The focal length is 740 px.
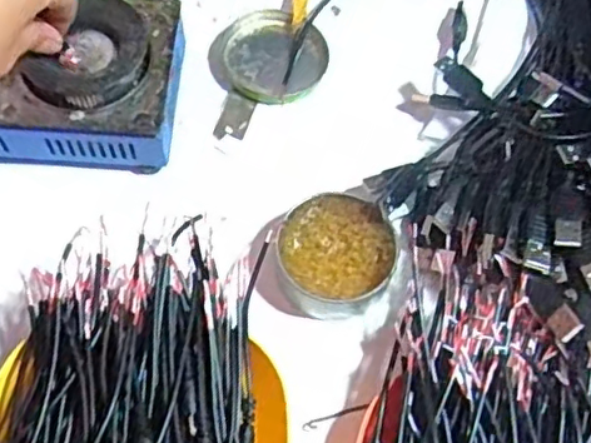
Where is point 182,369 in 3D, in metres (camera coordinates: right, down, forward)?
(-0.052, 0.068, 0.341)

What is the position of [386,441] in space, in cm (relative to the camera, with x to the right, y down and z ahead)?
(4.1, 10.0, 33.5)

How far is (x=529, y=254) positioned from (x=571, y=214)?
0.028m

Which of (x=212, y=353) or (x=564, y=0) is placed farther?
(x=564, y=0)

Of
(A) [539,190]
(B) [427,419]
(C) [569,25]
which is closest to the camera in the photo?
(B) [427,419]

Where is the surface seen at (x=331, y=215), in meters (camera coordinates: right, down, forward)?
(0.019, -0.003, 0.402)

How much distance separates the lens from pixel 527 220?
0.356 metres

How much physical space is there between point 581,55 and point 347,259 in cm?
18.8

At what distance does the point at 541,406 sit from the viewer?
337 mm

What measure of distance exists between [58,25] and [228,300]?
164mm

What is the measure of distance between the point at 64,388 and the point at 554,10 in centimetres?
36.2

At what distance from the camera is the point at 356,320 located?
39.8 cm

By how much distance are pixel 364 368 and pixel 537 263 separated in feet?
0.344

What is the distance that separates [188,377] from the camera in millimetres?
339

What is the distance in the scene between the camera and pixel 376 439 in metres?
0.339

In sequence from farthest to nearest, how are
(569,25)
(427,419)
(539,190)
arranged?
(569,25) > (539,190) > (427,419)

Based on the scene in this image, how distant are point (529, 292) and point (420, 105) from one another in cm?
15.6

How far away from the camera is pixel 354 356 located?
15.37 inches

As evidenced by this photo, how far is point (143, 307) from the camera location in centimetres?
34.8

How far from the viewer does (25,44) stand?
363mm

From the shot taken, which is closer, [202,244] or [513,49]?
[202,244]

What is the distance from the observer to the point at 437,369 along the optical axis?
33.7cm

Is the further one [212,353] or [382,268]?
[382,268]
